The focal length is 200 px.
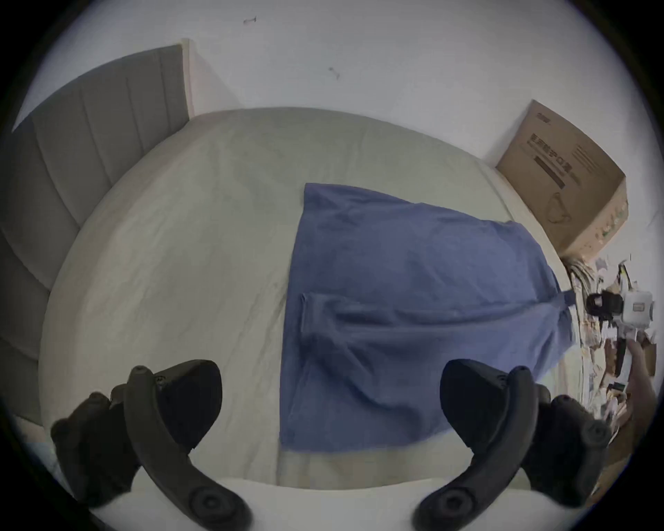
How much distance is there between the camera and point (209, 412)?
0.176ft

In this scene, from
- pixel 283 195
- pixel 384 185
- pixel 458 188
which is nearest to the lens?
pixel 283 195

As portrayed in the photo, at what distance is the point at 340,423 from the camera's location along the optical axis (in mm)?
134

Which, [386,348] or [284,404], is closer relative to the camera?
[284,404]

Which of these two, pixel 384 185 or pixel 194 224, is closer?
pixel 194 224

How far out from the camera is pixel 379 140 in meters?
0.47

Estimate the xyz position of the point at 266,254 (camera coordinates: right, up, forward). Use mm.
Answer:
(-75, 13, 216)

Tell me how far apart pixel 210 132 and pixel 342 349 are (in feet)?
2.11

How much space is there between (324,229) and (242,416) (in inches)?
8.92

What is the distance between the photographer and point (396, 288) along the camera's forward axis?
21.8cm

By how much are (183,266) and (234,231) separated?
0.08 m

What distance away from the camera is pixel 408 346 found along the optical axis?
7.07 inches

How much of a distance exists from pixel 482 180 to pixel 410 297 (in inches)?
23.97

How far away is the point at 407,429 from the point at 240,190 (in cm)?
37.3

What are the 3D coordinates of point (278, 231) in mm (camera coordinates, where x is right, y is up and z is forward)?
(-67, 43, 237)

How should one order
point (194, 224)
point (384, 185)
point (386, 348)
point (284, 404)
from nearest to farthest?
point (284, 404) → point (386, 348) → point (194, 224) → point (384, 185)

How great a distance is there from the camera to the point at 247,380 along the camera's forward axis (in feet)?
0.47

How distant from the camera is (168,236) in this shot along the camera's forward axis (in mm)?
208

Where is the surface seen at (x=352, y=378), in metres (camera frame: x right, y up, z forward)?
(0.018, -0.100, 0.157)

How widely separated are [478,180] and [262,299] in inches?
28.01

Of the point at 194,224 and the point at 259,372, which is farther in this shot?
the point at 194,224

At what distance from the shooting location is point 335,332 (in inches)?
7.00

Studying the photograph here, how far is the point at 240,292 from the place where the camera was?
0.19m
